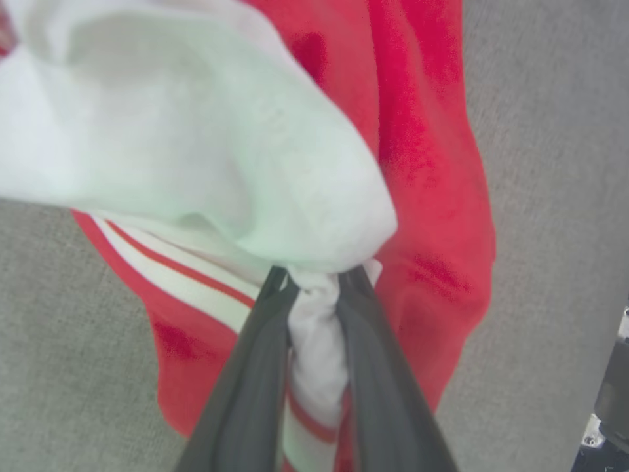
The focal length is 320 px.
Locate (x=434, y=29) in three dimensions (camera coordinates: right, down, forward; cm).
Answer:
(4.8, -8.4, 12.4)

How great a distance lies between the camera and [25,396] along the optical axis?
123 millimetres

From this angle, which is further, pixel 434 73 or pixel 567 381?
pixel 567 381

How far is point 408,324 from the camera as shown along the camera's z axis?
12.6cm

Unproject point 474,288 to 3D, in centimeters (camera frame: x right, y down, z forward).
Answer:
(6.5, 2.1, 13.0)

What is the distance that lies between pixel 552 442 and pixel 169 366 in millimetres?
186

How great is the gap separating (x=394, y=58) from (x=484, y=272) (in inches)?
3.70

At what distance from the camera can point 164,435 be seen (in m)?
0.126

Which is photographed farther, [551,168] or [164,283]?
[551,168]

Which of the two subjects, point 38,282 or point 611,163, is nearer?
point 38,282

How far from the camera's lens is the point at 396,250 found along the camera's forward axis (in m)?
0.127

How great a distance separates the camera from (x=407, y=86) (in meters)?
0.120

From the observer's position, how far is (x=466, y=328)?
131mm

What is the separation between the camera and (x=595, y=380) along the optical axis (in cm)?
15.9

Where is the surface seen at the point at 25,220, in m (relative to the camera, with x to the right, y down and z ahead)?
(-0.110, -0.006, 0.123)

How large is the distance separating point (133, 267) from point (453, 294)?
4.84 inches

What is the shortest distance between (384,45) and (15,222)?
157 mm

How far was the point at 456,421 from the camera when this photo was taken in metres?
0.142

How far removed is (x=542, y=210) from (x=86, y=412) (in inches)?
8.28

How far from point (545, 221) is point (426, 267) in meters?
0.070

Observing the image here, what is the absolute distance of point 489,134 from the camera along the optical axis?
0.139 meters
